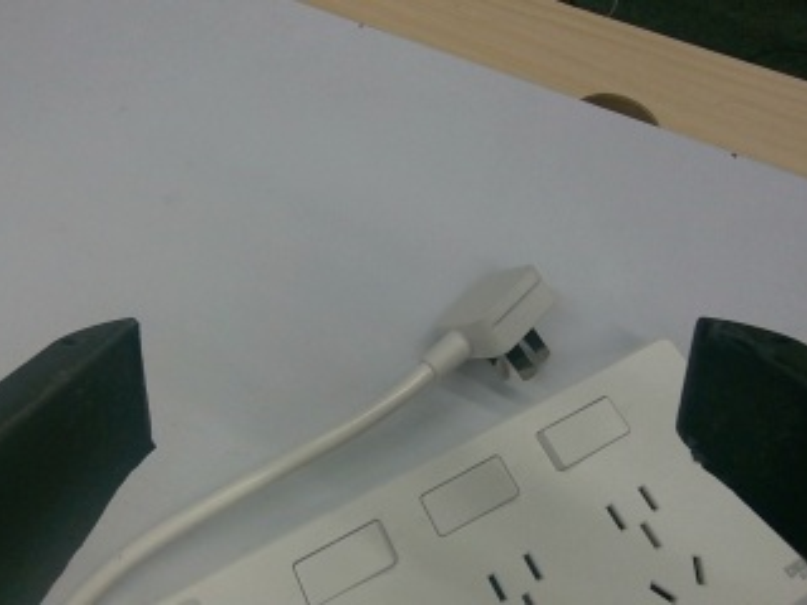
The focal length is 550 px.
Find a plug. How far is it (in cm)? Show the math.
Pixel: (493, 316)
Edges: (477, 356), (549, 285)
Apparent size = √((549 − 477)² + (356 − 285)²) = 101 px
True size ≈ 3.7 cm
Distance from the camera = focal length × true size / apparent size = 550 × 3.7 / 101 = 20.1 cm
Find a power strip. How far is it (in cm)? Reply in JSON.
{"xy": [571, 510], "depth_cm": 17.0}
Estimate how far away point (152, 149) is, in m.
0.261
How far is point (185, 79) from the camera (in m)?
0.281
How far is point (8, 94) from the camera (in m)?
0.276
